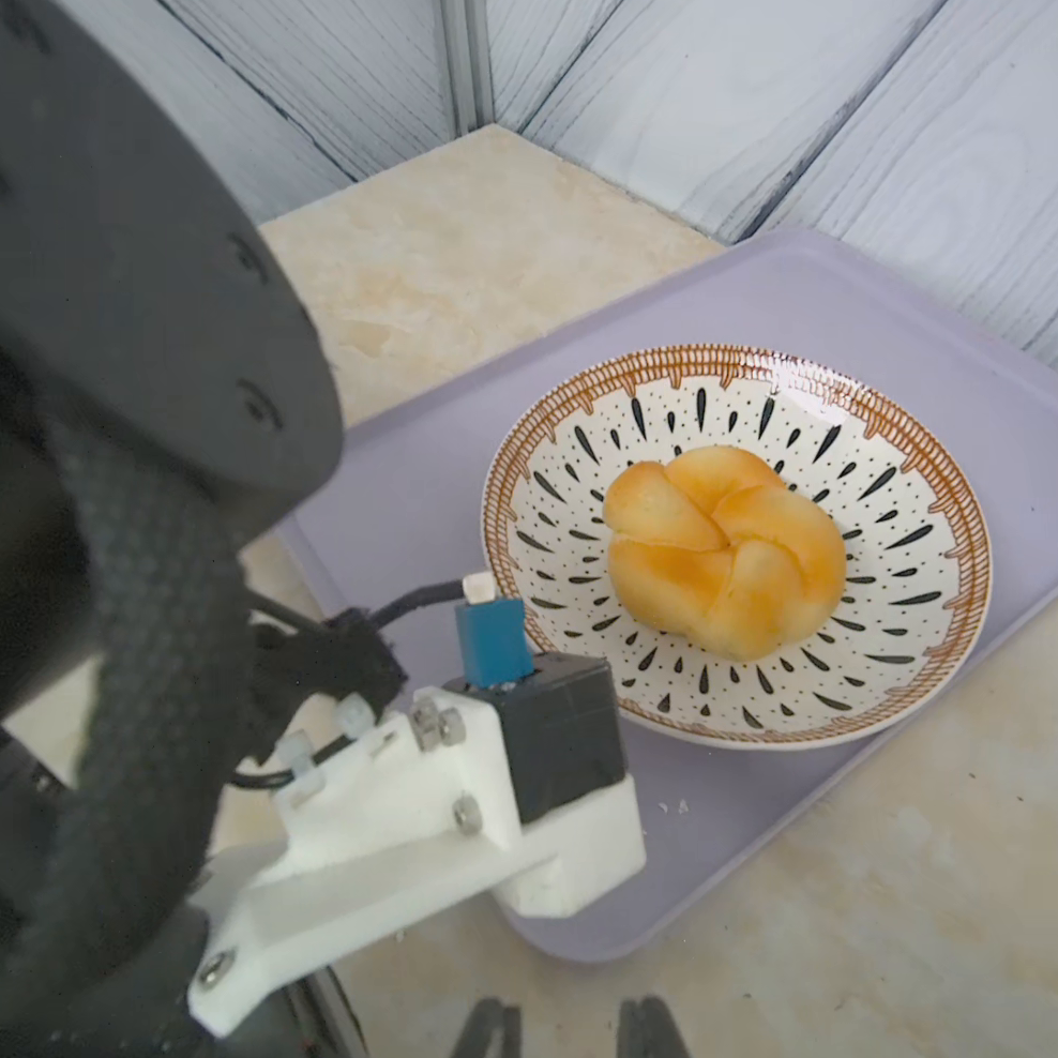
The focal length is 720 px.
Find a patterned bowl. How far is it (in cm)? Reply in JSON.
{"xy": [653, 404], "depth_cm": 33.8}
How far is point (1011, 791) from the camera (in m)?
0.26
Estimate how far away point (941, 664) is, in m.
0.24
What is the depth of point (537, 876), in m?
0.14
